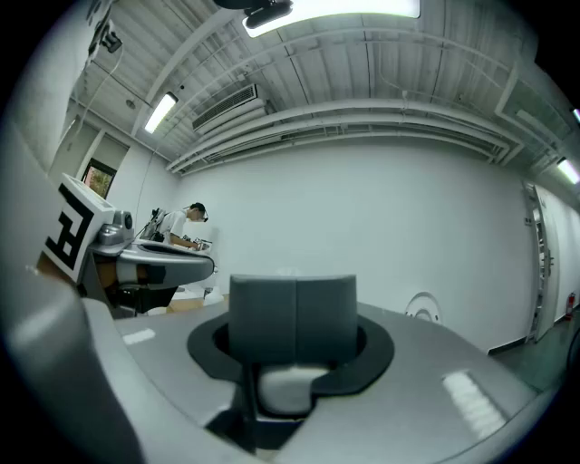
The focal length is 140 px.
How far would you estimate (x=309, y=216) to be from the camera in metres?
1.331

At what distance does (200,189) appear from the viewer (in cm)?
231.2

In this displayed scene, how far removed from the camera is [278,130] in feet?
4.504

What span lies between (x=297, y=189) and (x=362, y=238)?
83.5 centimetres

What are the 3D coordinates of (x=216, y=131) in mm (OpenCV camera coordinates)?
(-1116, -1414, 1582)

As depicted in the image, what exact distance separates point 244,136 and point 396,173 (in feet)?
6.097

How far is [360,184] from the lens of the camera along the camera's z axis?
3.966ft

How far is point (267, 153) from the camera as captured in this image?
180.6 centimetres

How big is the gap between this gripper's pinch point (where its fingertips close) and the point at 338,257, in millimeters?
1116

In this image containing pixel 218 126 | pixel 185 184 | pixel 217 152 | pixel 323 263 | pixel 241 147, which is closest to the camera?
pixel 323 263

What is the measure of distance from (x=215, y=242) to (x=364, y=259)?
183.2cm

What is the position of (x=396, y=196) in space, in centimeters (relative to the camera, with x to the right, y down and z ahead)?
(94.1, -29.9, 105.0)

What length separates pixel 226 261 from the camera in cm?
159.6

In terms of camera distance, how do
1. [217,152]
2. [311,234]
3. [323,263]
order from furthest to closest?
1. [217,152]
2. [311,234]
3. [323,263]

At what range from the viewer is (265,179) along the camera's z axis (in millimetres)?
1687

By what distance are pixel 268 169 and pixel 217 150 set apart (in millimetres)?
1020

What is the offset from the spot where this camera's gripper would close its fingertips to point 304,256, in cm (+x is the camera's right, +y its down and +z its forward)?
(11.8, 19.8, 114.1)

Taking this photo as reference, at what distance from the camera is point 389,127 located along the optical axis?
106.2cm

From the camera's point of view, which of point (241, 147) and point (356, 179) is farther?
point (241, 147)

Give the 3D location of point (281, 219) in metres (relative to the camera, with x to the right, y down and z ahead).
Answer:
(-0.123, -0.099, 1.443)

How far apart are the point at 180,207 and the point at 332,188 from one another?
315.6 cm

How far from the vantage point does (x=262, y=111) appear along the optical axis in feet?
4.043

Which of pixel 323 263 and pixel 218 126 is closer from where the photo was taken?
pixel 323 263

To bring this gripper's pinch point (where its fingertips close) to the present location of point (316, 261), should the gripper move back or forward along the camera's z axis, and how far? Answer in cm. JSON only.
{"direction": "forward", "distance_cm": 108.7}

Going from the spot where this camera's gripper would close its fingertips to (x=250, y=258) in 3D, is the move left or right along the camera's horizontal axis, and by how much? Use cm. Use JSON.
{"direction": "left", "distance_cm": 46.6}

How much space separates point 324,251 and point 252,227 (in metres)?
0.881
